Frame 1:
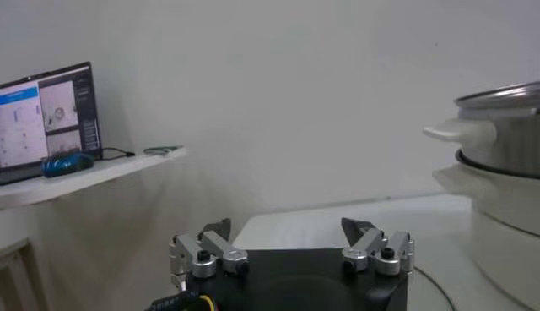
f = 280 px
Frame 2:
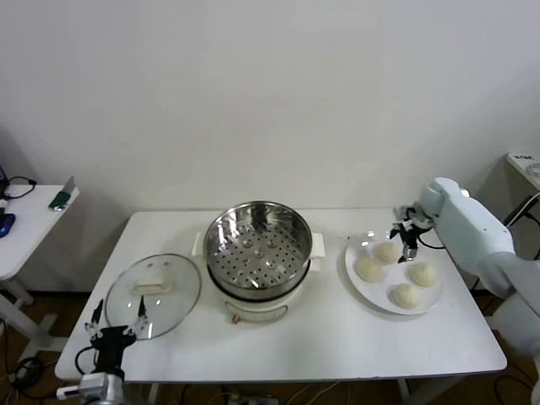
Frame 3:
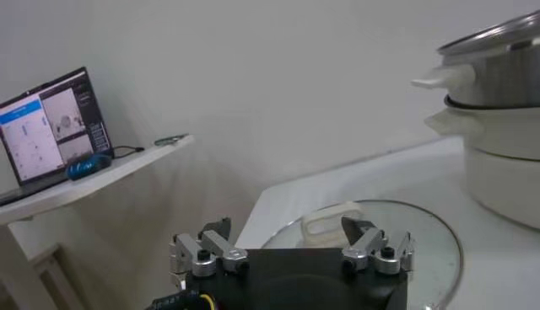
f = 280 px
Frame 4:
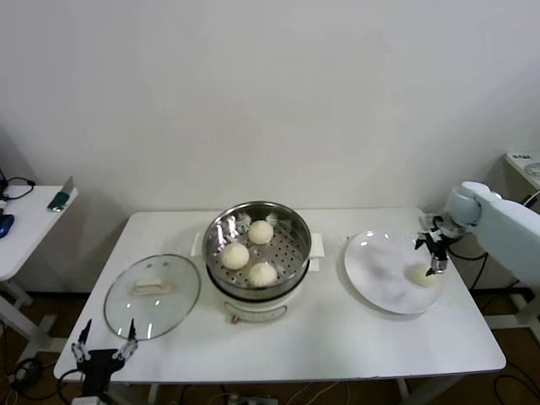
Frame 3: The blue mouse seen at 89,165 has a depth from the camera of 49.4 cm.
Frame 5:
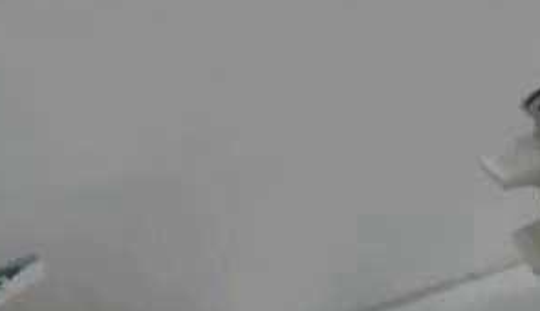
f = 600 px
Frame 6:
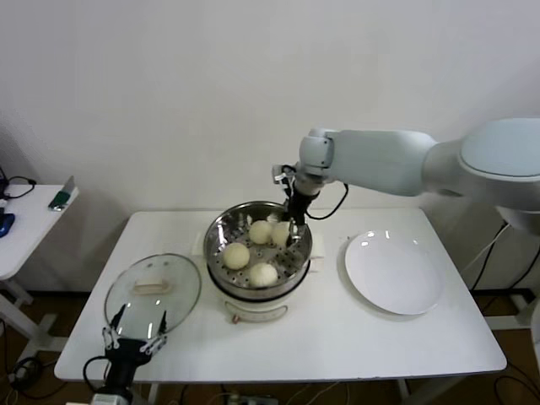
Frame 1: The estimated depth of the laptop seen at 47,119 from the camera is 71.8 cm.
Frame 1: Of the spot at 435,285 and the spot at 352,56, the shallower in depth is the spot at 435,285.
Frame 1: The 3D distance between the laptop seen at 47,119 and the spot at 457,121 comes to 89.7 cm.
